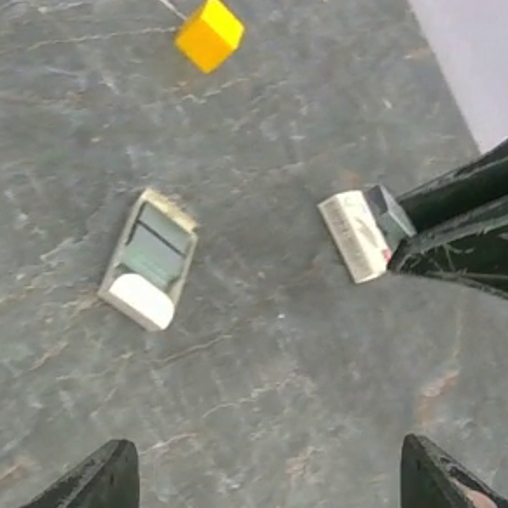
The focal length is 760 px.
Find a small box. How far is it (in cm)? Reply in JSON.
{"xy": [212, 32], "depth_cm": 41.0}
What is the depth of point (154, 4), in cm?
41.9
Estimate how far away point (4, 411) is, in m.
0.27
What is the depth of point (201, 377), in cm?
34.6
